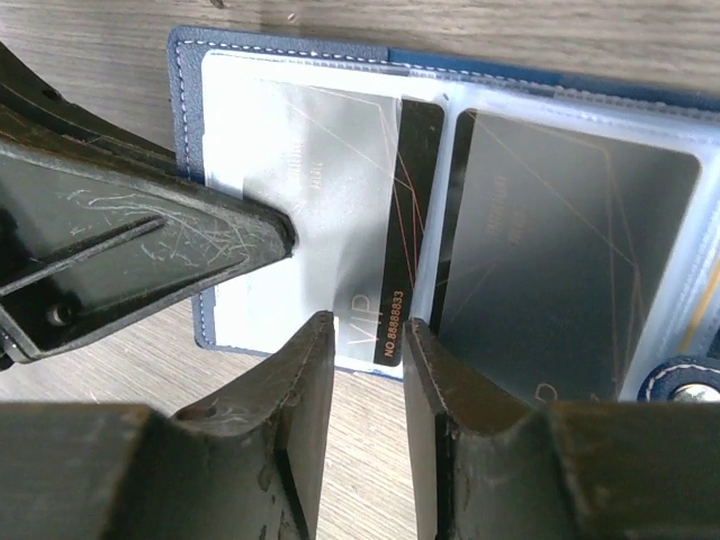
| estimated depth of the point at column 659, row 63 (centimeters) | 10.1 |
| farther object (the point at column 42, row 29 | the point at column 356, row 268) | point at column 42, row 29 |
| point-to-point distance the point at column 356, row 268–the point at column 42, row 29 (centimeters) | 18.9 |
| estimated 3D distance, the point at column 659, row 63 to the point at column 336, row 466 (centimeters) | 18.4 |
